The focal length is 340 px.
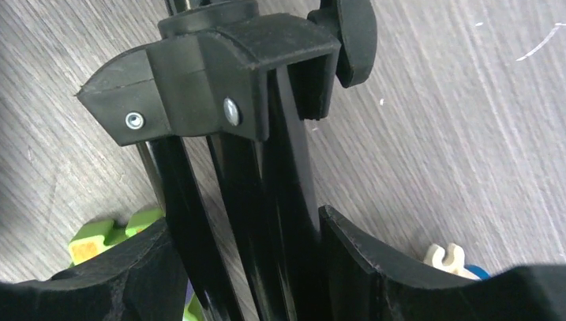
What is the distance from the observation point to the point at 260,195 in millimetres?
97

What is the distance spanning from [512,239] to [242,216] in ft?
0.61

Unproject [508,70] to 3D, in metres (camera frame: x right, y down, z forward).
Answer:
(0.117, -0.046, 0.184)

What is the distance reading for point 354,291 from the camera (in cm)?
8.9

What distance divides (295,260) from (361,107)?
0.09 metres

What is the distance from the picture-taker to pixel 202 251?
0.11 m

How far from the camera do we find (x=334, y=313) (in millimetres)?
112

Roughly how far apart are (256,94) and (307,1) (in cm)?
9.4

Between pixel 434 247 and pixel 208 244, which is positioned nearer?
pixel 208 244

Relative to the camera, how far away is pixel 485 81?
0.18 meters

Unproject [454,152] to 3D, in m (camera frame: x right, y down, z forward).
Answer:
(0.090, -0.004, 0.185)

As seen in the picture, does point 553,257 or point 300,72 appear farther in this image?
point 553,257

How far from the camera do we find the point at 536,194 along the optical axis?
205 millimetres

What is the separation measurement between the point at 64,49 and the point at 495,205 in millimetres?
228

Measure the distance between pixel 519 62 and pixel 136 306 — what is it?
8.20 inches

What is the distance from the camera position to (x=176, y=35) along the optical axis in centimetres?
8.0

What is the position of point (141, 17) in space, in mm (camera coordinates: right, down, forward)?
(-56, -57, 134)

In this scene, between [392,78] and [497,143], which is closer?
[392,78]

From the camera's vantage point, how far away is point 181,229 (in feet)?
0.34

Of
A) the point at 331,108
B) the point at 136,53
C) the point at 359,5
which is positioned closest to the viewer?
the point at 136,53

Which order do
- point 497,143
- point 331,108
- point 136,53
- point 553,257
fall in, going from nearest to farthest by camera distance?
1. point 136,53
2. point 331,108
3. point 497,143
4. point 553,257

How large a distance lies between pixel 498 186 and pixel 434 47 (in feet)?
0.29

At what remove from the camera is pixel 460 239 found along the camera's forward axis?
0.20 metres
